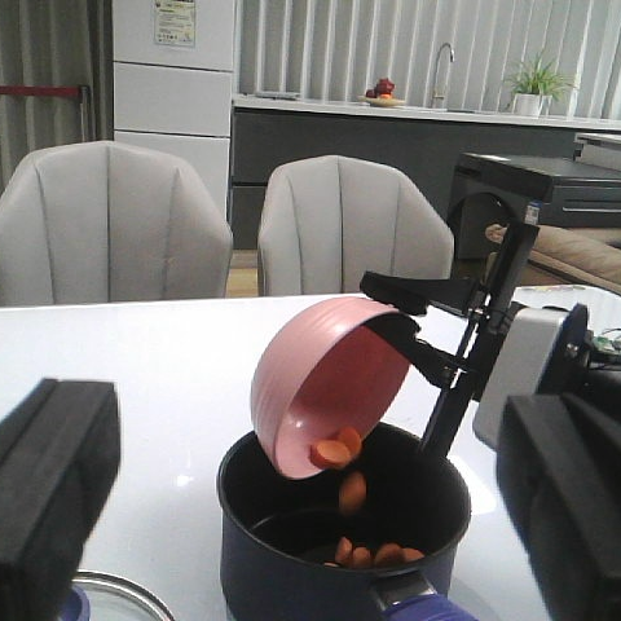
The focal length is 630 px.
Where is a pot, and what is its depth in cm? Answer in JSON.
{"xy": [283, 524], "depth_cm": 50.5}
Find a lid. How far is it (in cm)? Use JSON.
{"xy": [102, 595], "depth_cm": 42.8}
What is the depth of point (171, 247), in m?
1.39
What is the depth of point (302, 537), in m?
0.50
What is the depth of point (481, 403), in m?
0.33
